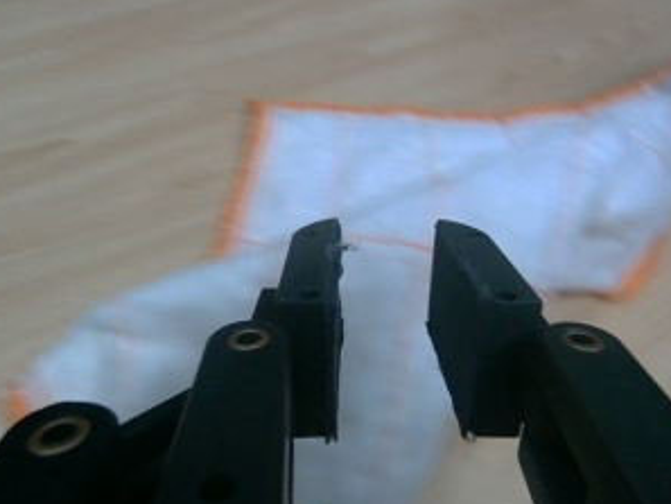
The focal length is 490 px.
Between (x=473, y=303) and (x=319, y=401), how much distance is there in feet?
0.096

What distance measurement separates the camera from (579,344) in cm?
6.9

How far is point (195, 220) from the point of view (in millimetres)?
217

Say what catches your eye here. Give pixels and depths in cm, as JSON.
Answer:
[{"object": "cloth", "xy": [495, 172], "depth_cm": 24.5}]

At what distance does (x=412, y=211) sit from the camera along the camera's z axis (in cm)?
22.8

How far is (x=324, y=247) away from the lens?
0.094 metres

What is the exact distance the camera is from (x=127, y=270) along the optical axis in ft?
0.655

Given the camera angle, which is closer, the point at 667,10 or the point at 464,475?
the point at 464,475

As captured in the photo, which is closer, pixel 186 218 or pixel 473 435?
pixel 473 435

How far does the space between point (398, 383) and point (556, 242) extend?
0.321 ft

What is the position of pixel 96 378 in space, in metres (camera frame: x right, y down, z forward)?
(-0.084, 0.044, 0.173)

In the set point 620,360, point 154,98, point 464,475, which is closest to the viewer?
point 620,360

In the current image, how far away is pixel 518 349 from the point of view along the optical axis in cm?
7.6

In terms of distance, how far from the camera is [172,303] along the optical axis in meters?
0.191

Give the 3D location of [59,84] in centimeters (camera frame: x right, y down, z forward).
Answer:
(-15.1, -9.2, 26.9)

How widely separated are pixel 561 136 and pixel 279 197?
0.508ft

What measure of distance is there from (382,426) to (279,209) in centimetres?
10.6

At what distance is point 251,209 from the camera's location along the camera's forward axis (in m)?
0.223
